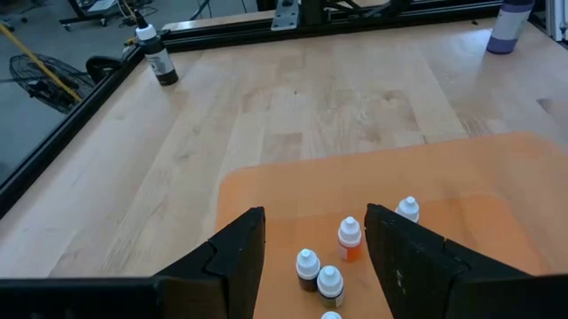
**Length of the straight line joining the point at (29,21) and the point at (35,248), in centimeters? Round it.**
I'd say 550 cm.

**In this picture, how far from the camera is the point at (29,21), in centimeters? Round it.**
It's 407 cm away.

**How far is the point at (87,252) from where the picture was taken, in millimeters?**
Close to 282 mm.

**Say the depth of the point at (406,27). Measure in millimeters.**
I'd estimate 523 mm.

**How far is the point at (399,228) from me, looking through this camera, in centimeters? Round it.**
Looks like 8 cm.

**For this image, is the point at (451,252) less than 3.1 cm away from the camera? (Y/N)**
N

